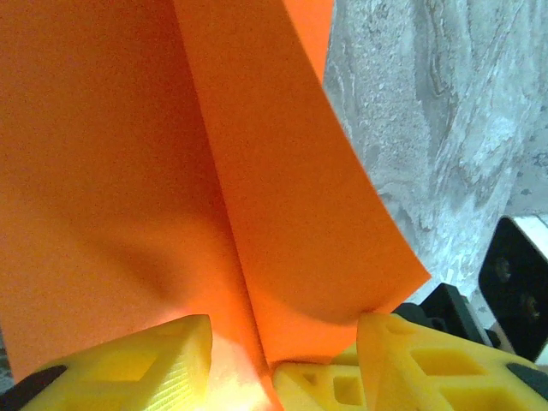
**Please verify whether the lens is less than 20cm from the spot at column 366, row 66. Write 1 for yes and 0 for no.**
1

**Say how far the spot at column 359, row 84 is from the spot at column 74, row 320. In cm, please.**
13cm.

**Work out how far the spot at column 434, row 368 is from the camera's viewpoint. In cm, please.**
7cm.

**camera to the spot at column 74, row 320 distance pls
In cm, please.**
8cm.

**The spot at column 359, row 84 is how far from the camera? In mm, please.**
138mm.

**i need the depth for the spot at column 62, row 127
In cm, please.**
7cm.

